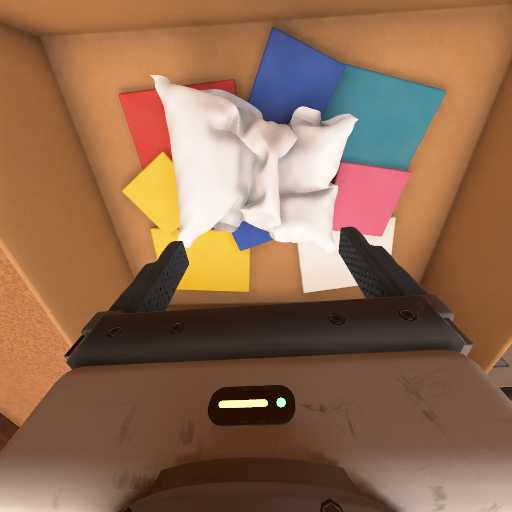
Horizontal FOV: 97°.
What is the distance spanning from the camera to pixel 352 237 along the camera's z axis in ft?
0.460

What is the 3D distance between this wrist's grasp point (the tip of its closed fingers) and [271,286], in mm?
318

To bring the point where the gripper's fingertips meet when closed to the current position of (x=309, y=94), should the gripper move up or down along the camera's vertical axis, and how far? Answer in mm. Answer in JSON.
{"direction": "up", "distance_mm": 204}

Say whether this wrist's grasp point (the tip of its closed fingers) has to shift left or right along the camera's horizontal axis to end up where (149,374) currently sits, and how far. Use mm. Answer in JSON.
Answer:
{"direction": "left", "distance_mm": 31}

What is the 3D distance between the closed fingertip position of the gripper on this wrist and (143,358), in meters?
0.112

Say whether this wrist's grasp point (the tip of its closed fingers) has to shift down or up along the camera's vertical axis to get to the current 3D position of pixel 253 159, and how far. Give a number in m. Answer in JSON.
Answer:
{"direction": "up", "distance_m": 0.115}

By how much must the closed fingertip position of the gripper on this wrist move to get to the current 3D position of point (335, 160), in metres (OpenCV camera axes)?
(0.092, -0.108, 0.108)

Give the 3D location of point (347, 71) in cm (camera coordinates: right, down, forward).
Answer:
(11.6, -23.3, 28.6)

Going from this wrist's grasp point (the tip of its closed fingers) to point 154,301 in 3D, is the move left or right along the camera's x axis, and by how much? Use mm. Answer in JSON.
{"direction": "left", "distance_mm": 56}

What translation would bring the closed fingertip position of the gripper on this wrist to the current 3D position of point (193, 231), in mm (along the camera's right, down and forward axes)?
(-83, -24, 124)

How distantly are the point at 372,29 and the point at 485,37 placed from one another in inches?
5.41

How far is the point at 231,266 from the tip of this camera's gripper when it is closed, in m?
0.282

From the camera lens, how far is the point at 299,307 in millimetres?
75

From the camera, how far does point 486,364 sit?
1.062ft

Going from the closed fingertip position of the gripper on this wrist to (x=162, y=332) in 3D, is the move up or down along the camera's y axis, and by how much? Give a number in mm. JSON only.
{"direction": "down", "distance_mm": 31}

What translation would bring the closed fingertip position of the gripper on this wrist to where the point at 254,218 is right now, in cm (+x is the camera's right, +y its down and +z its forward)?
(-0.6, -4.6, 15.6)

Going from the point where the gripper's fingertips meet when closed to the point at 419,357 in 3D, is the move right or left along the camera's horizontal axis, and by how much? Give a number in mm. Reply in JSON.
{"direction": "right", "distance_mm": 36}

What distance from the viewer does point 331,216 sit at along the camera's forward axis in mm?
299

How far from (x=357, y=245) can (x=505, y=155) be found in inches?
13.01

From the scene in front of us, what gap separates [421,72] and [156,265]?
1.301ft
